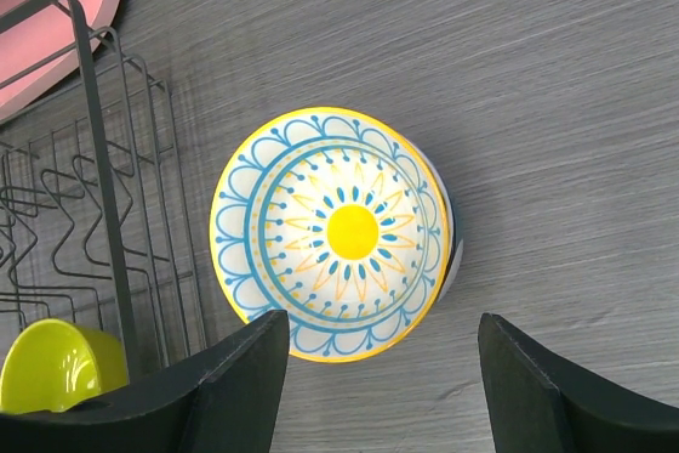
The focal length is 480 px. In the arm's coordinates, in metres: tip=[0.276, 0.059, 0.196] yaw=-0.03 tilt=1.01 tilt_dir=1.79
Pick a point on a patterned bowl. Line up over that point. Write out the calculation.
Patterned bowl: pixel (330, 225)
Going straight down, the gripper lands at: (482, 315)
Error right in the picture: about -0.072 m
Error up in the picture: about 0.051 m
Picture right, in the arm's axes = (cos(yaw), sin(yaw)) = (cos(-0.03), sin(-0.03)) = (1.000, -0.030)
Picture up, in the arm's axes = (-sin(yaw), cos(yaw)) = (0.030, 1.000)
Move = error right * picture right + error up * picture up = -0.072 * (1.000, -0.030) + 0.051 * (0.030, 1.000) = (-0.070, 0.053) m
New position = tip + move = (0.276, 0.059) + (-0.070, 0.053) = (0.206, 0.112) m
Distance to move = sqrt((-0.070)^2 + 0.053^2) = 0.088 m
Lined up before the move (within 0.02 m)? 0.088 >= 0.02, so no
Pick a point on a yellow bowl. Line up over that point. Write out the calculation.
Yellow bowl: pixel (61, 364)
Going straight down, the gripper lands at: (482, 315)
Error right in the picture: about -0.343 m
Error up in the picture: about -0.047 m
Picture right, in the arm's axes = (cos(yaw), sin(yaw)) = (cos(-0.03), sin(-0.03)) = (1.000, -0.030)
Picture up, in the arm's axes = (-sin(yaw), cos(yaw)) = (0.030, 1.000)
Move = error right * picture right + error up * picture up = -0.343 * (1.000, -0.030) + (-0.047) * (0.030, 1.000) = (-0.344, -0.037) m
New position = tip + move = (0.276, 0.059) + (-0.344, -0.037) = (-0.068, 0.022) m
Distance to move = sqrt((-0.344)^2 + (-0.037)^2) = 0.346 m
Lined up before the move (within 0.02 m)? 0.346 >= 0.02, so no
